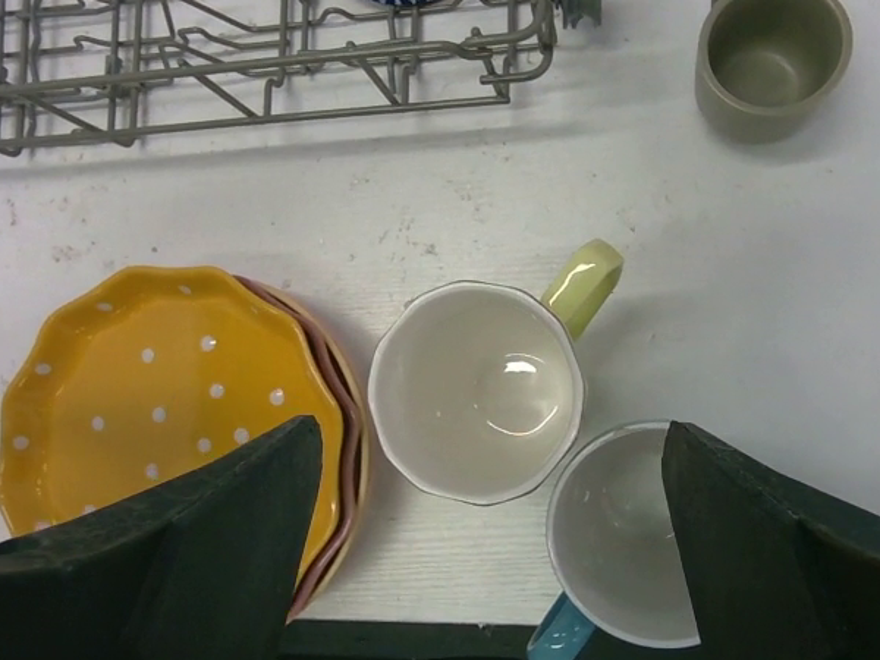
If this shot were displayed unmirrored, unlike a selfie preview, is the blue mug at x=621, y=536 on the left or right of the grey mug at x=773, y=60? Left
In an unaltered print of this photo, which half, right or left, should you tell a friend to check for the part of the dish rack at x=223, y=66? Left
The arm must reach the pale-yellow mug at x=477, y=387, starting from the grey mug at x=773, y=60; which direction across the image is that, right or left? Left
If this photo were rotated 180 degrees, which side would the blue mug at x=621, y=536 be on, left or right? Left
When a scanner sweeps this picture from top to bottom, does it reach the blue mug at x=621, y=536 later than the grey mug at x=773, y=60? Yes
